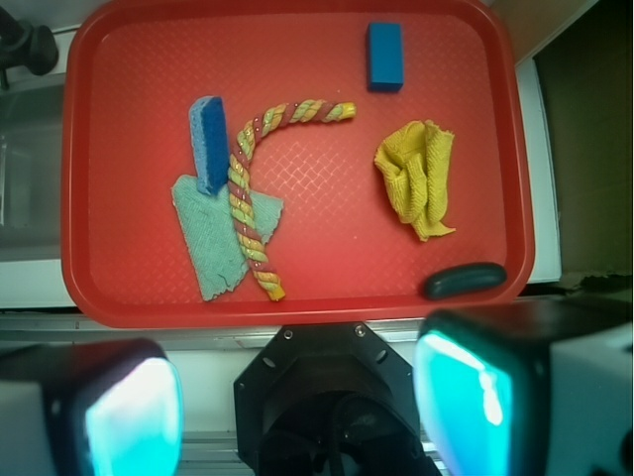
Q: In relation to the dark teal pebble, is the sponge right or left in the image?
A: left
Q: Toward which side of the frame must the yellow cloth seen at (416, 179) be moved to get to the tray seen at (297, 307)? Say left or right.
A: left
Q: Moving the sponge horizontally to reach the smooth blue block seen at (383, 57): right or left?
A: right
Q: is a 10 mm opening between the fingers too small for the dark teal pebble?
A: yes
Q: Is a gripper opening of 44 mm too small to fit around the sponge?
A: no
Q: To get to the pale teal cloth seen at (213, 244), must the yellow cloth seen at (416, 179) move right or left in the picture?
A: left
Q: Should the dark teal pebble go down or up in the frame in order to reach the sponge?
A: up
